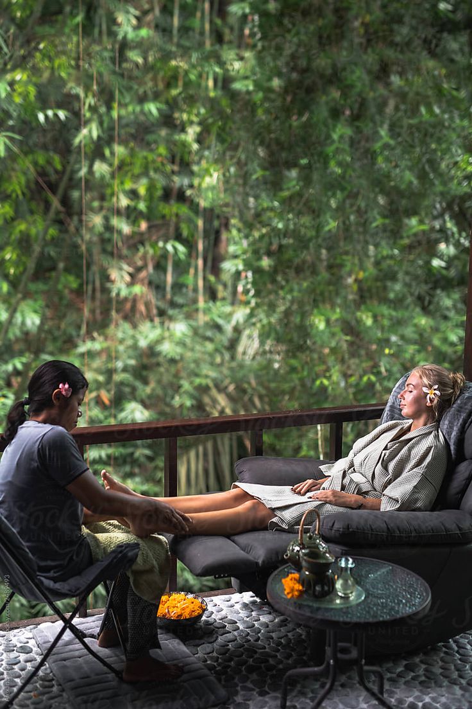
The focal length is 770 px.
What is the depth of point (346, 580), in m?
2.268
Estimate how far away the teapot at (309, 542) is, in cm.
233.6
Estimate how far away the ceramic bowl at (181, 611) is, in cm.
286.7
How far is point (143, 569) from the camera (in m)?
2.539
